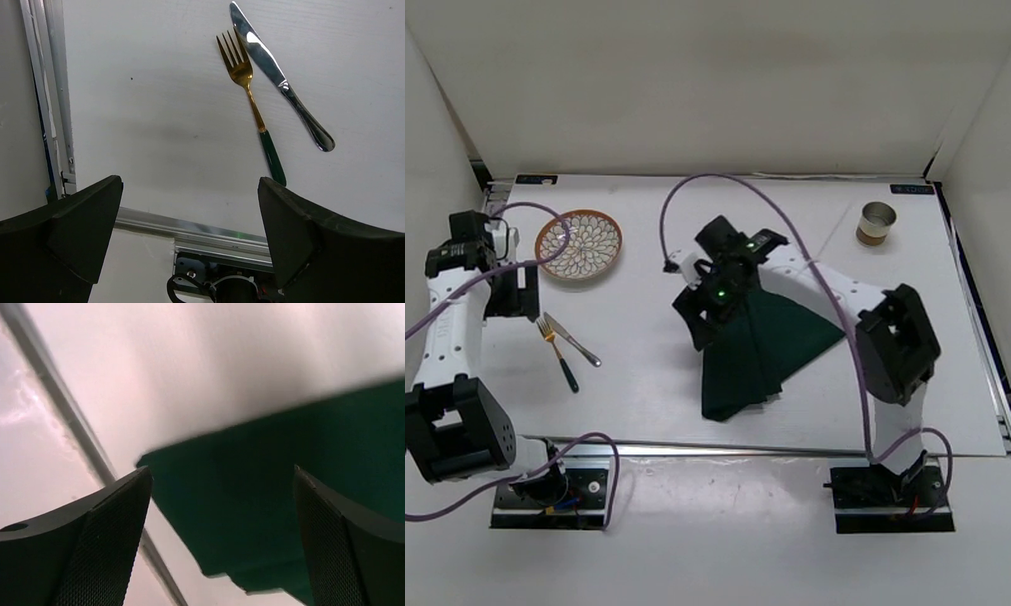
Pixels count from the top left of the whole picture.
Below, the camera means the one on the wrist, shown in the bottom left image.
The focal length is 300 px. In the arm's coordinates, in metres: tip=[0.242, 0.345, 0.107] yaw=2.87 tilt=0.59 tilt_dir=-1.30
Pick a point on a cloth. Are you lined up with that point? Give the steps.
Cloth: at (333, 453)
Going straight down, the gripper lands at: (263, 422)
Offset right in the image: about 0.052 m
Offset up in the image: about -0.016 m
Image right, in the arm's axes = (cos(yaw), sin(yaw)) = (cos(2.87), sin(2.87)) = (-0.963, 0.268)
Image up, in the arm's axes = (-sin(yaw), cos(yaw)) = (-0.268, -0.963)
Move = offset right * image right + offset up * image up = 0.052 * (-0.963, 0.268) + (-0.016) * (-0.268, -0.963) = (-0.046, 0.029) m
Goal = tip + move = (0.242, 0.345) + (-0.046, 0.029) = (0.196, 0.374) m
Distance to move = sqrt((-0.046)^2 + 0.029^2) = 0.054 m
Lined up (within 0.02 m)? 0.054 >= 0.02, so no
